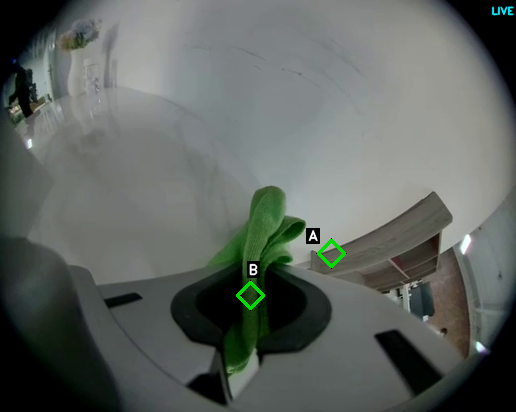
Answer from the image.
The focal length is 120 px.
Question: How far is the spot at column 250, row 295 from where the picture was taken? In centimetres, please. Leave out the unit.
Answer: 8.0

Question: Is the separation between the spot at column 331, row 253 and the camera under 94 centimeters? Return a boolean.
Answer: true

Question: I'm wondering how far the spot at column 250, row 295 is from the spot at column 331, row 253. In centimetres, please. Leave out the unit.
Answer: 64.2

